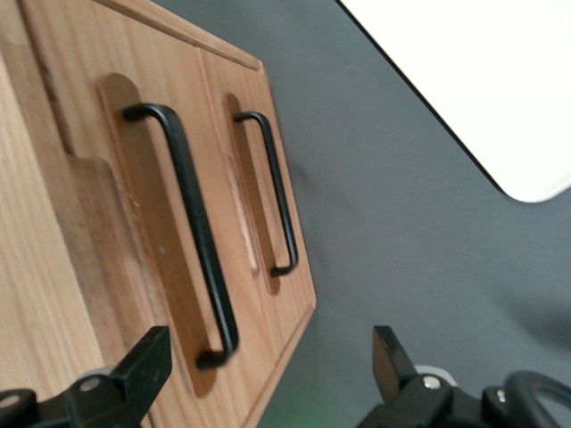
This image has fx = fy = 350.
In this wrist-cam shot, is the thin black bar handle near (196, 232) on the left or the right side of the fingers? Format: JSON

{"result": "left"}

In this wrist-cam shot, is the cream tray near (482, 89) on the left or the right side of the fingers? Format: JSON

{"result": "right"}

How far in front of the tool tip does the thin black bar handle near (196, 232) sit along the gripper's axis, ignoring sideways offset (mm)? Format: JSON

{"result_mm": 53}

What is the projected distance from the fingertips to the matching handle near (278, 192) along the approach direction (mm)? Format: JSON

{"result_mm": 193}

Wrist camera view: which way, up or down, to aim the gripper at the thin black bar handle near (196, 232)? Format: JSON

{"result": "up"}

The matching handle near (278, 192) relative to the end effector axis, up/down, as seen from the wrist camera (mm)? Format: JSON Count up as positive.

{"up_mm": 51}

From what the wrist cam shows, up or down to be dead-on the cream tray near (482, 89)? Format: JSON

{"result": "up"}

